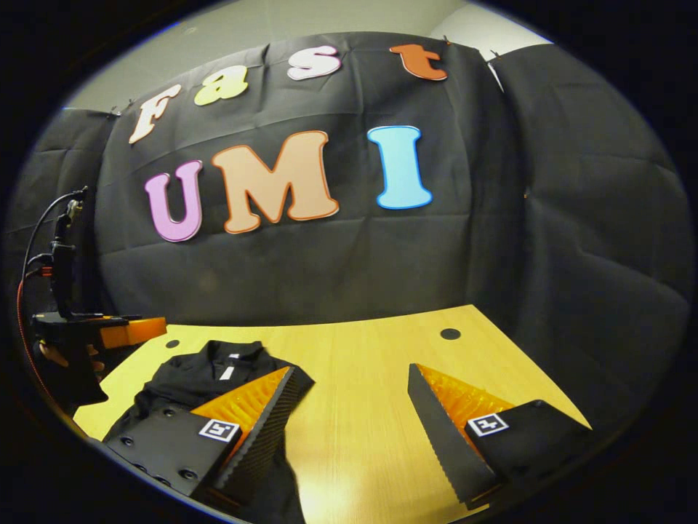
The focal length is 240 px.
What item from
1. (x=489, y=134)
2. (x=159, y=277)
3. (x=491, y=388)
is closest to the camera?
(x=491, y=388)

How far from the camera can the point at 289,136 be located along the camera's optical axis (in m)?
0.608

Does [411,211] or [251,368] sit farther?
[411,211]

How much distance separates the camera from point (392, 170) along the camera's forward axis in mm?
647

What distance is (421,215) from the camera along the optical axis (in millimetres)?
679

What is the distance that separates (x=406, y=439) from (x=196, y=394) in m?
0.425

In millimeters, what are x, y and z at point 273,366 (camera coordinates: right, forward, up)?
(-167, 464, -258)

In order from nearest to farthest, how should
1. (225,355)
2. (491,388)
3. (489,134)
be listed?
(491,388) → (225,355) → (489,134)

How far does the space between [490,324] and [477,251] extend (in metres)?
0.282

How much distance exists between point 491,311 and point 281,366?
2.497 feet

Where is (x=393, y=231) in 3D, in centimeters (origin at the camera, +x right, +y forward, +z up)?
(13.1, 69.2, 10.3)

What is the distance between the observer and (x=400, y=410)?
0.319 metres

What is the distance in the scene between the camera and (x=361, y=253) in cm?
70.6

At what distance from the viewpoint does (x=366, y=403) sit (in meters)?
0.348

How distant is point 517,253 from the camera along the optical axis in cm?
71.5

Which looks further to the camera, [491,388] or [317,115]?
[317,115]

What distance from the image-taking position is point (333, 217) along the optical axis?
67.9 centimetres

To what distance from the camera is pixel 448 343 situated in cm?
50.3

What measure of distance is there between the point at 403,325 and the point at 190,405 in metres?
0.575

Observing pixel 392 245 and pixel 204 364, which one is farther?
pixel 392 245

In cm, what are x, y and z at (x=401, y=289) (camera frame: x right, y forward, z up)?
(16.6, 73.4, -9.4)

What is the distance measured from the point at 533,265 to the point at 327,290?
29.40 inches

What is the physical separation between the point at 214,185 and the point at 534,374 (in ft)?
3.271
